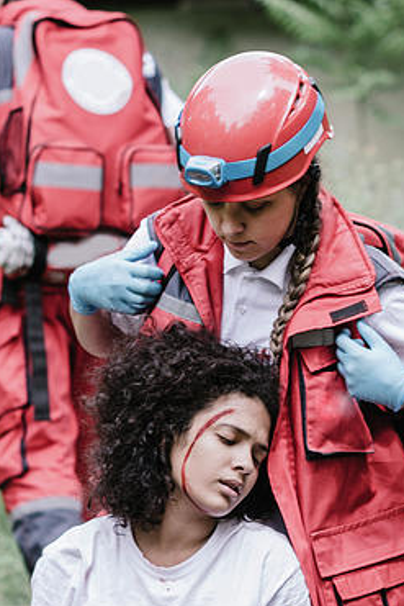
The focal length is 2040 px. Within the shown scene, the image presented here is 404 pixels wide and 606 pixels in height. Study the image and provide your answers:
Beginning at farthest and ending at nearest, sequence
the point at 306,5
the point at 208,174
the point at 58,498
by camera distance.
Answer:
the point at 306,5
the point at 58,498
the point at 208,174

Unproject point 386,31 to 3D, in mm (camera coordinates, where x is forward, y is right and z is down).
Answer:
(14418, 1297, -1902)

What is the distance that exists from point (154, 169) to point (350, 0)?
8907mm

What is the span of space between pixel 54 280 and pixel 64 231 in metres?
0.15

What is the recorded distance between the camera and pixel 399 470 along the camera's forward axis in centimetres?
390

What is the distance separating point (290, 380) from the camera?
3.81 metres

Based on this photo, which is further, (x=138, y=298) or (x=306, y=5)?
(x=306, y=5)

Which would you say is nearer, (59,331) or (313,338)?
(313,338)

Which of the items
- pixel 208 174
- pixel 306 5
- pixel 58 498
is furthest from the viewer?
pixel 306 5

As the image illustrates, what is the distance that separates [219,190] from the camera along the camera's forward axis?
373 cm

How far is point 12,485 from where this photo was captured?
573 cm

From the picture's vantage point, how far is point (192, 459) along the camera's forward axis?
3.75m

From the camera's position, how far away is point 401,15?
14.3m

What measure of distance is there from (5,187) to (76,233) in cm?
26

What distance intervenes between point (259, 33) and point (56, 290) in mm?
10066

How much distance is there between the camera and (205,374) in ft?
12.4

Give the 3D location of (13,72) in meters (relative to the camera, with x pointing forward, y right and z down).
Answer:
(5.78, -0.53, -0.65)

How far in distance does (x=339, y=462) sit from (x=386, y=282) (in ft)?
1.17

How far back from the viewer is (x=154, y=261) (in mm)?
4059

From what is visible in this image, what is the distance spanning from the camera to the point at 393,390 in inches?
145

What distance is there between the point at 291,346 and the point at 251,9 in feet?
38.9

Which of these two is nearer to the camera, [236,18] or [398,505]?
[398,505]

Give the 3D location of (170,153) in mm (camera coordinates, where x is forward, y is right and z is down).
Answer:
(5745, -88, -421)
